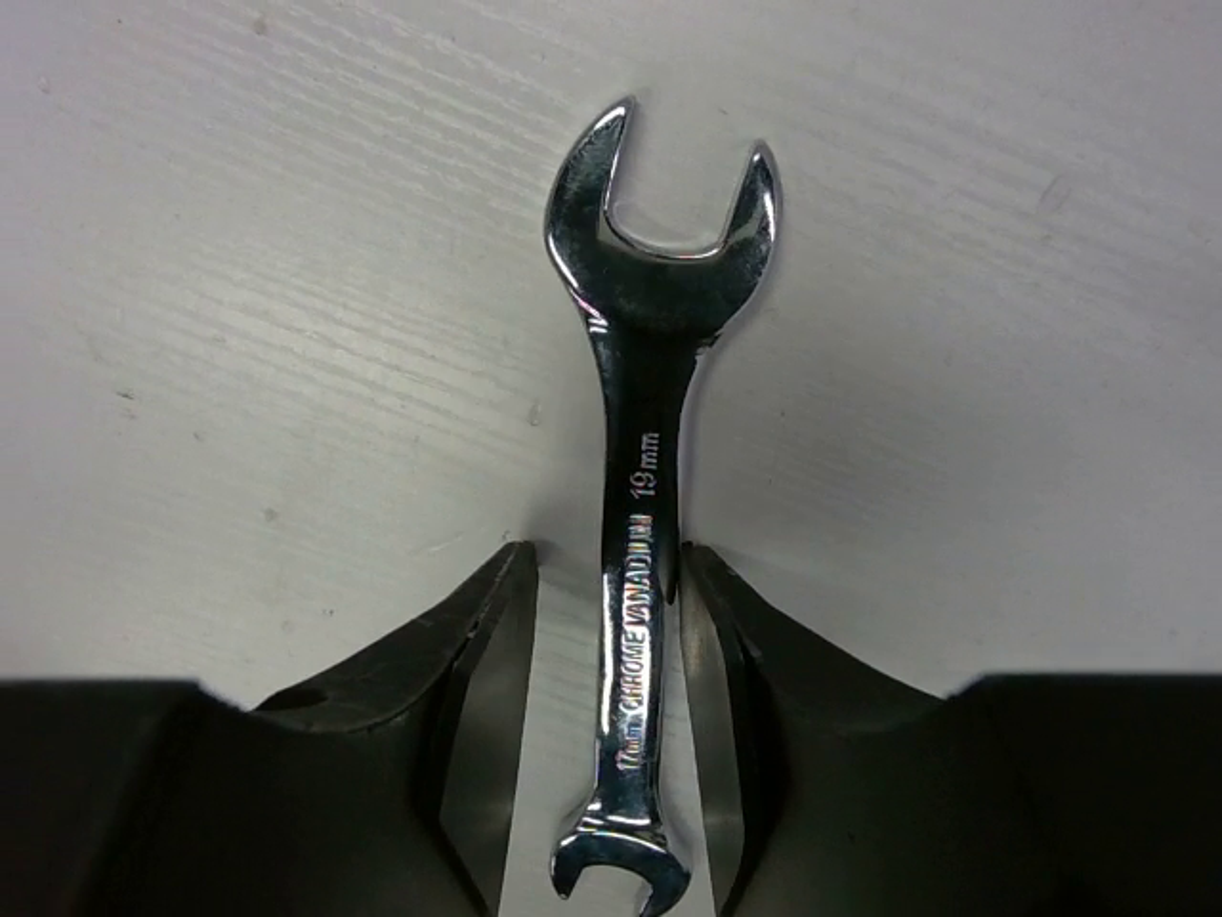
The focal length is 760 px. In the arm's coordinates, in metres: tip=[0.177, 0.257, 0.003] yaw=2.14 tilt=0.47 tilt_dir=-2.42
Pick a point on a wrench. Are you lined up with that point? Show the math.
Wrench: at (655, 306)
Going straight down, the gripper lands at: (604, 560)
Gap right in the image ~ 0.010 m
Gap up in the image ~ 0.052 m
Image right, in the arm's axes = (cos(yaw), sin(yaw)) = (cos(2.14), sin(2.14)) = (-0.539, 0.842)
Image up, in the arm's axes = (-sin(yaw), cos(yaw)) = (-0.842, -0.539)
Move = gap right * image right + gap up * image up = 0.010 * (-0.539, 0.842) + 0.052 * (-0.842, -0.539) = (-0.049, -0.020) m
Target = tip + move = (0.177, 0.257) + (-0.049, -0.020) = (0.128, 0.237) m
Length of the move = sqrt((-0.049)**2 + (-0.020)**2) = 0.053 m
Lined up (within 0.02 m)? 0.053 >= 0.02, so no
